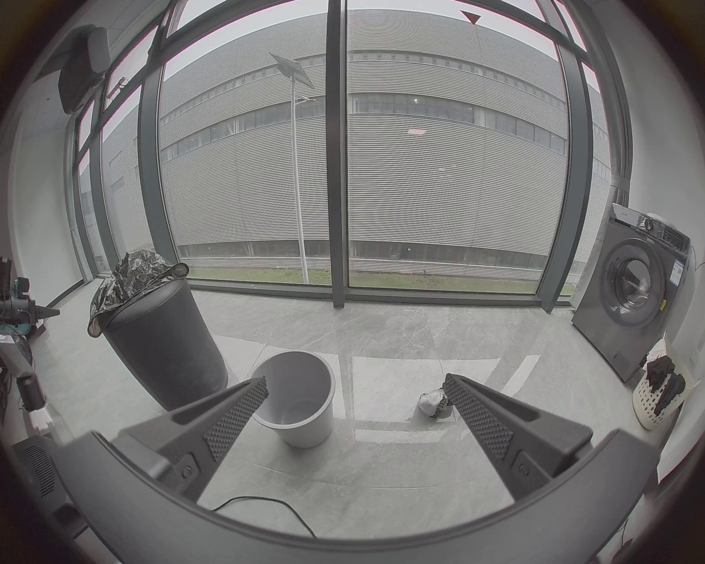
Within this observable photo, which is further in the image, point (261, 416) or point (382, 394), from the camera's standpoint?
point (382, 394)

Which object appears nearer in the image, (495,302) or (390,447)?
(390,447)

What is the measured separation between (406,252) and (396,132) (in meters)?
0.630

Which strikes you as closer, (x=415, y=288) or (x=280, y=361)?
(x=280, y=361)

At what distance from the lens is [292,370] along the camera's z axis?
525mm

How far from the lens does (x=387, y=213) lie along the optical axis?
3.112 ft

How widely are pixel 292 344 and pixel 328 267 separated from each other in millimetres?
517

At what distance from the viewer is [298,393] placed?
569 mm

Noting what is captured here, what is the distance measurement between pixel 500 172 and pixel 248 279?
1729 mm

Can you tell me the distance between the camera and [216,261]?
4.025 ft

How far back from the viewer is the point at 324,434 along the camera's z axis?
1.478 ft

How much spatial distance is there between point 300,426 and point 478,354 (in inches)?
31.19

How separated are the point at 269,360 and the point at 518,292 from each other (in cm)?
152.2

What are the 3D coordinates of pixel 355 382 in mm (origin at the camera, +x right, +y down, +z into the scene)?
(13, 374, 669)

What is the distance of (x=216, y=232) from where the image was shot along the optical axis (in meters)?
1.121

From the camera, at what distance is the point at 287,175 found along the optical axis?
0.925 m

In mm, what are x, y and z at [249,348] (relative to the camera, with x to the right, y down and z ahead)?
(-487, 309, 808)

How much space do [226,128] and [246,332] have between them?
3.918 feet

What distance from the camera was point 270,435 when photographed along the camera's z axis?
18.65 inches

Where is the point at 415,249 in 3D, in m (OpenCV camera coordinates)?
(0.357, -0.189, 1.023)

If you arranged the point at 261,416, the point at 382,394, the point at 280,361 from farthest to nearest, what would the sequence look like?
the point at 382,394, the point at 280,361, the point at 261,416

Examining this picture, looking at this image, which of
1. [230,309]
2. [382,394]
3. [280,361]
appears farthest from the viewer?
[230,309]

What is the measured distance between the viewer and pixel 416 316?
995 mm
